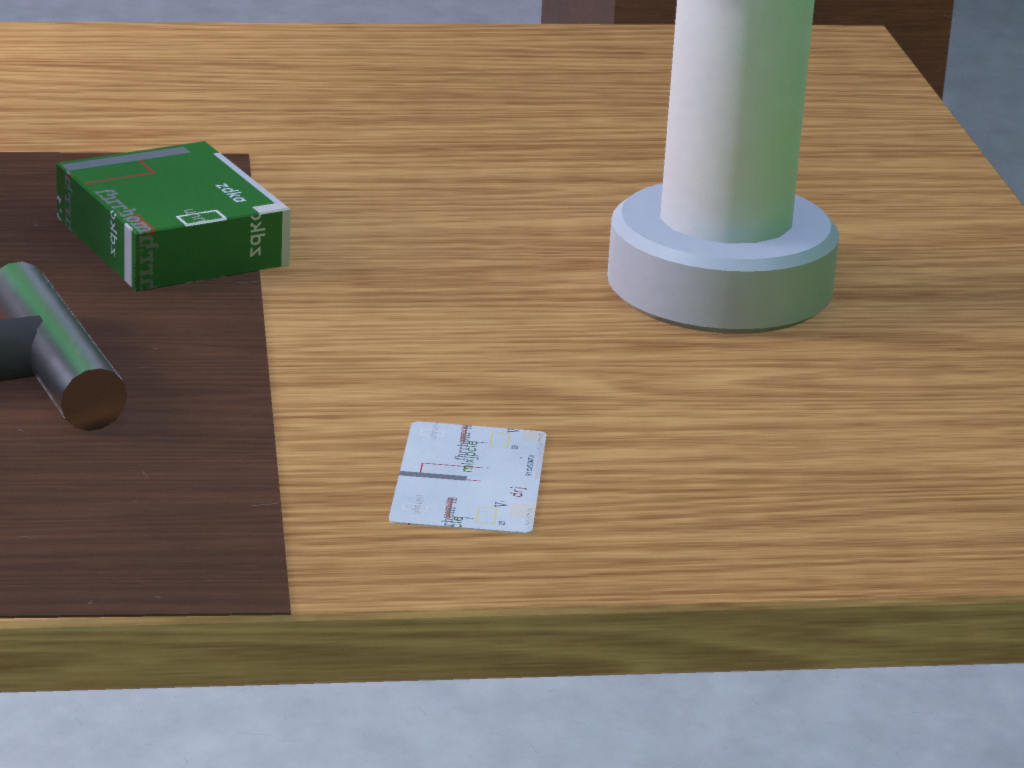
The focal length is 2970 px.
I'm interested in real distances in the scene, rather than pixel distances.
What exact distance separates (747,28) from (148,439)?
305 millimetres

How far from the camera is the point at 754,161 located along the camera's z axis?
1265 mm

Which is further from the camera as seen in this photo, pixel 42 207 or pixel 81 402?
pixel 42 207

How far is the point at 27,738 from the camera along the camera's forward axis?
90.88 inches

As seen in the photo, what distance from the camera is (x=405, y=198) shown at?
1.40 metres

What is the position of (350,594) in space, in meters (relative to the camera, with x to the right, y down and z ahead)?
(-0.058, 0.075, 1.057)

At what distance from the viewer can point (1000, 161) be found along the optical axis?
3568 millimetres

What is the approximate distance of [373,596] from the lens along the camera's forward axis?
1.06 meters

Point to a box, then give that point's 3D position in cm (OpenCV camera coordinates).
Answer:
[172, 215], at (-14.8, -7.3, 129.1)

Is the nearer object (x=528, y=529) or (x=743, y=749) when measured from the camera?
(x=528, y=529)

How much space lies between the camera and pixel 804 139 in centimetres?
150.0

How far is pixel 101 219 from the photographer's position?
1.30 m

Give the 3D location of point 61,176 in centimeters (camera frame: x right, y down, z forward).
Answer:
(-20.3, -9.4, 133.9)

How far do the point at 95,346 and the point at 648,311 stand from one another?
249 mm

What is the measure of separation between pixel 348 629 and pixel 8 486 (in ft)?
0.51

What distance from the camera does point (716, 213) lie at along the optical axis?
1.27m

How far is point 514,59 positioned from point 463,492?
50.6cm

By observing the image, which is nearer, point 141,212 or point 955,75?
point 141,212
